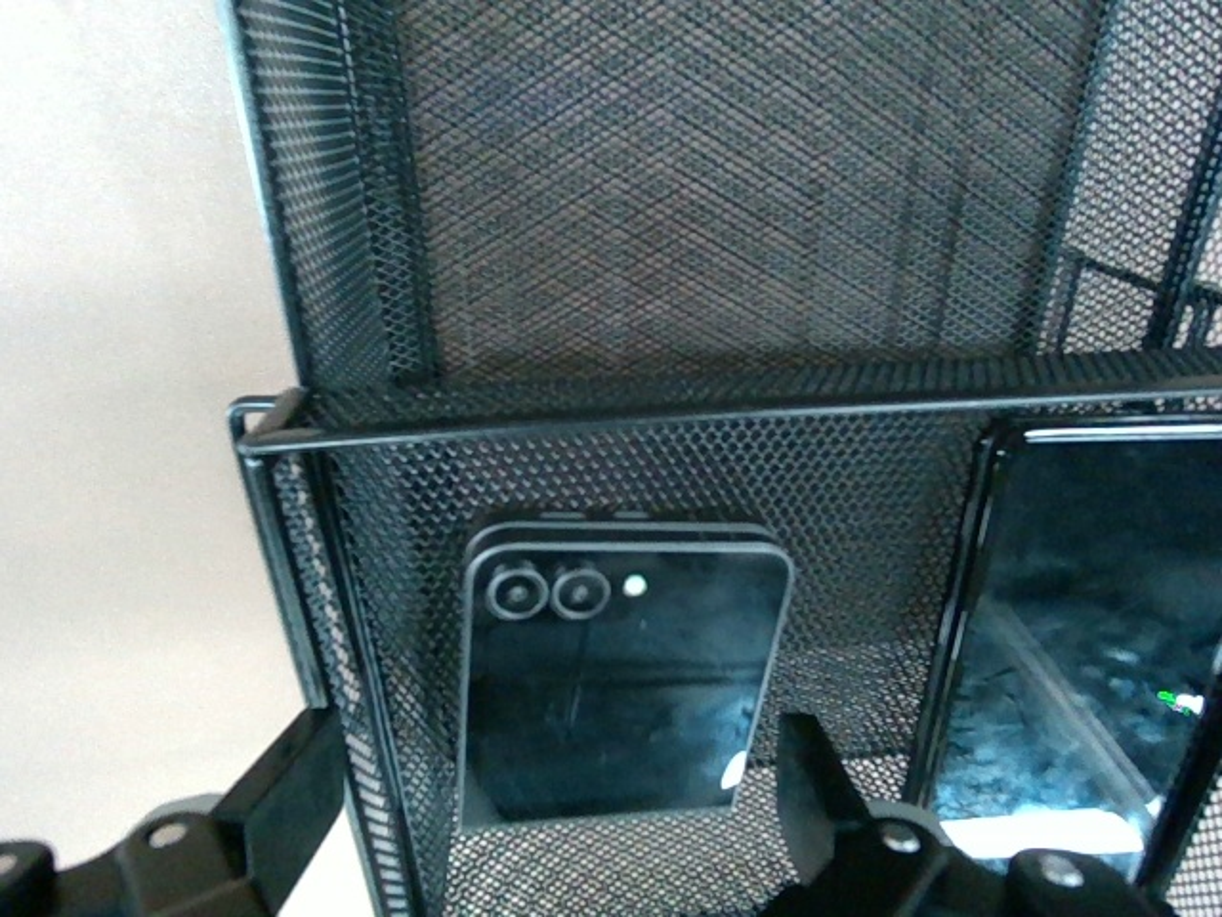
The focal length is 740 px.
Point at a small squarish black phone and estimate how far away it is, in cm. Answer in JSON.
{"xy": [623, 671], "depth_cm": 17.1}
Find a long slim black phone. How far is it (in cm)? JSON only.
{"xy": [1091, 631], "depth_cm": 18.7}
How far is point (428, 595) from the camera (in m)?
0.167
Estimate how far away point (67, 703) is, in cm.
33.2
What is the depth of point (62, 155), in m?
0.240
